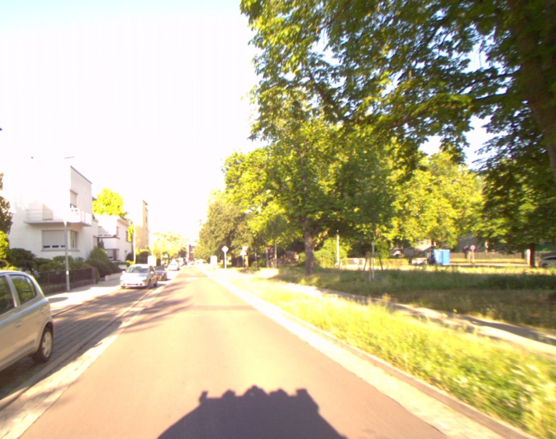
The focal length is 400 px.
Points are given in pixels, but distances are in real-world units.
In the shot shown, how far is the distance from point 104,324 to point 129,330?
1148 mm

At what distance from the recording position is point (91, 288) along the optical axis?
69.7 ft

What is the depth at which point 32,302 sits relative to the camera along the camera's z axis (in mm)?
5232

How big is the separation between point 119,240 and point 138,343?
46.9 m

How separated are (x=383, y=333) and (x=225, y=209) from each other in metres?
46.6

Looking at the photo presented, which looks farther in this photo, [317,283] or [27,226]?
[27,226]

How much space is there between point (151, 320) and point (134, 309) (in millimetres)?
3306

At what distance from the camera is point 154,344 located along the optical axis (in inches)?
300

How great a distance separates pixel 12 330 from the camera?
4.36 m

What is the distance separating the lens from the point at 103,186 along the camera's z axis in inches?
2645

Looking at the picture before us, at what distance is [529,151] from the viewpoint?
50.4ft

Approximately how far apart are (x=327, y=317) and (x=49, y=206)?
27450 mm

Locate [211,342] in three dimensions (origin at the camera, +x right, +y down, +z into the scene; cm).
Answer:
(-149, 261, 820)

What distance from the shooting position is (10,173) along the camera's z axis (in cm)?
2866

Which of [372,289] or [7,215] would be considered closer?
[372,289]

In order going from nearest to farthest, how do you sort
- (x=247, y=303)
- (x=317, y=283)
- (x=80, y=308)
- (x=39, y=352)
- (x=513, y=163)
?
(x=39, y=352), (x=80, y=308), (x=513, y=163), (x=247, y=303), (x=317, y=283)

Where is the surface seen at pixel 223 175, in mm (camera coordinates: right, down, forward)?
(-4772, -3543, 32287)

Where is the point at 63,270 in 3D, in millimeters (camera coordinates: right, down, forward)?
(-13703, 3133, 22697)

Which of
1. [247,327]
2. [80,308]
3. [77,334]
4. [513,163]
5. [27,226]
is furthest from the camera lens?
[27,226]

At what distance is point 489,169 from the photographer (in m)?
14.7

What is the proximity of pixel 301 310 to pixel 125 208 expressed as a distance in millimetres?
60694

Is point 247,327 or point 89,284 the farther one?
point 89,284

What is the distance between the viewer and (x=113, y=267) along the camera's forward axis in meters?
36.6
